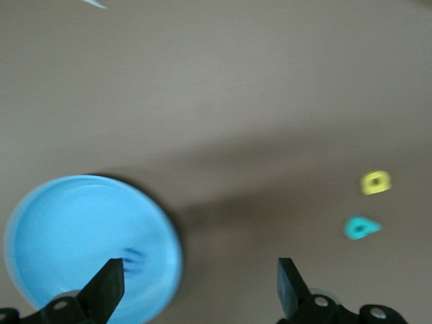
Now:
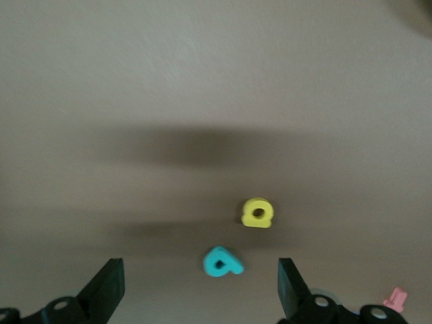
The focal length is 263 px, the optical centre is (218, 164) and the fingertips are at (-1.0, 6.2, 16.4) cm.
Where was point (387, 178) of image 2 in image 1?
out of view
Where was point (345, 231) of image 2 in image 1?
out of view
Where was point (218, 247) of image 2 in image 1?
[353, 216]
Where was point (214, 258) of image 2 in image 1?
[352, 225]
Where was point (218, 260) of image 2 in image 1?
[356, 225]
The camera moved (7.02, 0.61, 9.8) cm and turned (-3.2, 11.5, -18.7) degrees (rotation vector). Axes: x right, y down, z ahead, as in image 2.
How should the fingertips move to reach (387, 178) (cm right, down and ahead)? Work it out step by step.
Match in image 1: out of view, so can't triangulate
Estimated depth ≈ 23.5 cm
Right of the camera ≈ 15.4 cm
Down from the camera ≈ 1.2 cm
Offset = (right, down, depth) − fingertips = (15.4, 1.2, 23.5) − (-1.0, 6.2, 16.4) = (16.4, -5.0, 7.1) cm
Would the fingertips close on that exact spot? no
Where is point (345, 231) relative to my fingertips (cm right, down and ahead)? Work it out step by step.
Match in image 1: out of view, so can't triangulate
Estimated depth ≈ 24.4 cm
Right of the camera ≈ 12.0 cm
Down from the camera ≈ 6.2 cm
Offset = (right, down, depth) − fingertips = (12.0, 6.2, 24.4) − (-1.0, 6.2, 16.4) = (13.0, 0.0, 8.0) cm
Would the fingertips close on that exact spot? no
